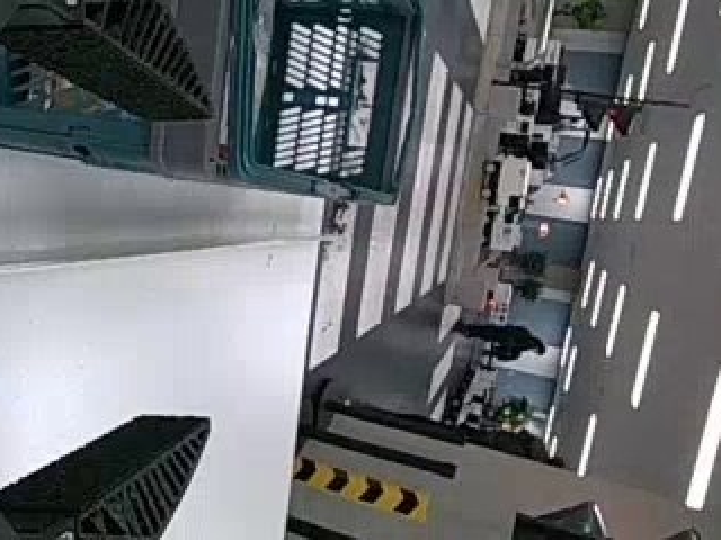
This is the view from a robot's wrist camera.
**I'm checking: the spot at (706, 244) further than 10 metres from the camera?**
No.

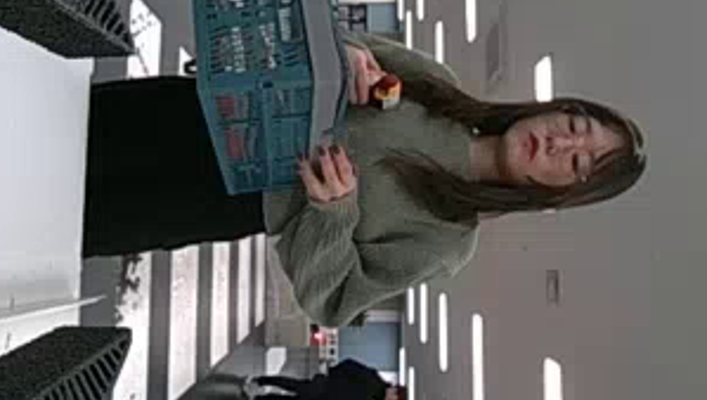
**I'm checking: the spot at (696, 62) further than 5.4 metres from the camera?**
No.

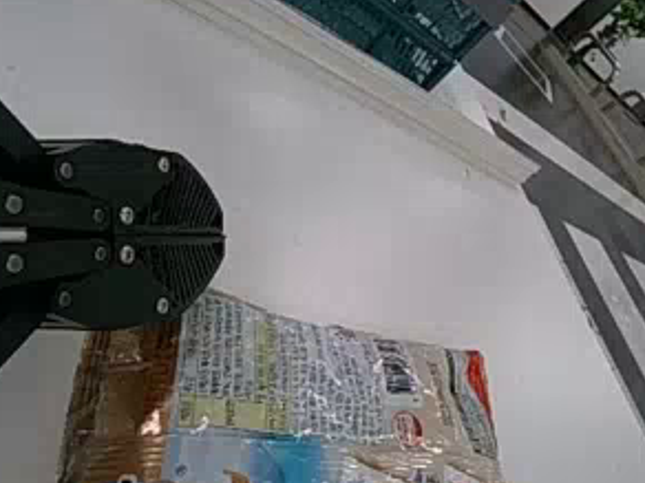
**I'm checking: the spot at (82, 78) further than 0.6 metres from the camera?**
No.

